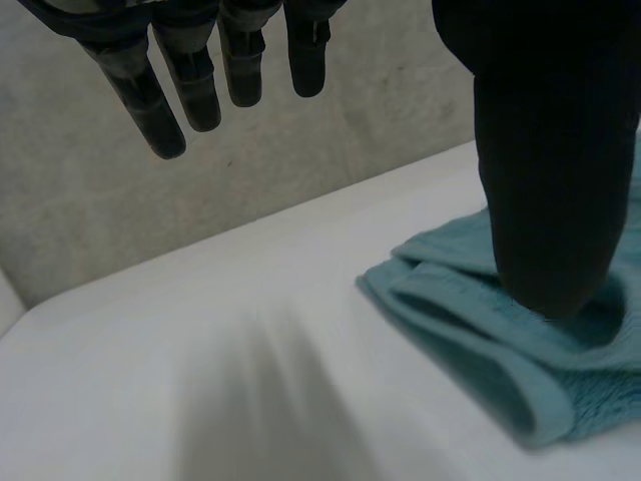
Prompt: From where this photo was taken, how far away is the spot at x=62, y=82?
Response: 21.5 inches.

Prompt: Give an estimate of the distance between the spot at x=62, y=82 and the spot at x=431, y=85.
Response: 23.3 inches.

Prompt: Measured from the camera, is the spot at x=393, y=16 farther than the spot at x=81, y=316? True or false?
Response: True.

